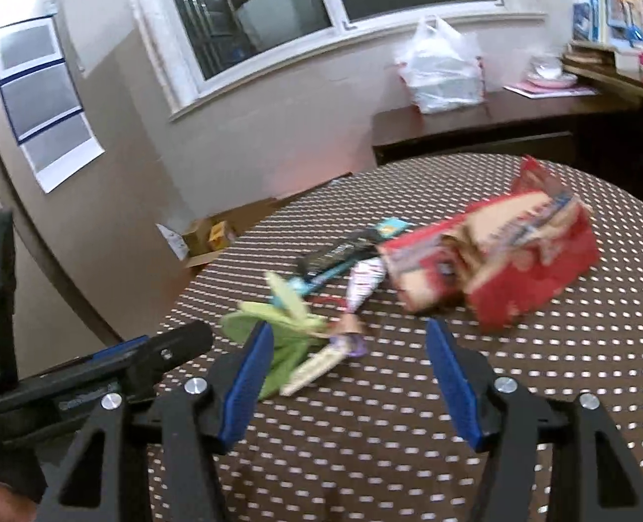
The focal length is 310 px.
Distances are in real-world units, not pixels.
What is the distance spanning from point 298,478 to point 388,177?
0.379 metres

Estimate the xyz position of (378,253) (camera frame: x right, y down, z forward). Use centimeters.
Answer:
(5.5, -0.7, 29.4)

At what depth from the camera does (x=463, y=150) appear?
0.679m

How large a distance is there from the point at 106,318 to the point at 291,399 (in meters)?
0.877

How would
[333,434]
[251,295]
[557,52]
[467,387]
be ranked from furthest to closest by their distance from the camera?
[557,52] > [251,295] > [333,434] > [467,387]

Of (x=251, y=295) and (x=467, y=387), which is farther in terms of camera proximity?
(x=251, y=295)

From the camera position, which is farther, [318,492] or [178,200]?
[178,200]

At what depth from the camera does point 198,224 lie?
1375 millimetres

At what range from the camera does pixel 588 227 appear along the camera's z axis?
0.528 feet

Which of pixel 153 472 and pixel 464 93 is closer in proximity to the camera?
pixel 153 472

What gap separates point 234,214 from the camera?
1.435 metres

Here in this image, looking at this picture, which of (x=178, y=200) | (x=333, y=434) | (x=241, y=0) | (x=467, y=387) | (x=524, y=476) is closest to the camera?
(x=524, y=476)

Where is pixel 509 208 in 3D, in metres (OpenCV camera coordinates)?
(0.136, -0.037, 0.190)

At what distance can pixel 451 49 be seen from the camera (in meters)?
0.698

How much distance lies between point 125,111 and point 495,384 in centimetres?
168.7

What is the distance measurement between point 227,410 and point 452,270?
0.185 m

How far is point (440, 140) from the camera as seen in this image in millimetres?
688

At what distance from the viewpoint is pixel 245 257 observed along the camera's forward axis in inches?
14.99

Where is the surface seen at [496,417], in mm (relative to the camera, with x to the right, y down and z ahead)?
(43, 41, 61)

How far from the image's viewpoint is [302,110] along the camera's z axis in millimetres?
1095

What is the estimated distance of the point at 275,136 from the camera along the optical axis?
3.878ft

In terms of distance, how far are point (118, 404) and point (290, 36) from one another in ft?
4.703

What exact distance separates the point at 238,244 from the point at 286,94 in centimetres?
89.8
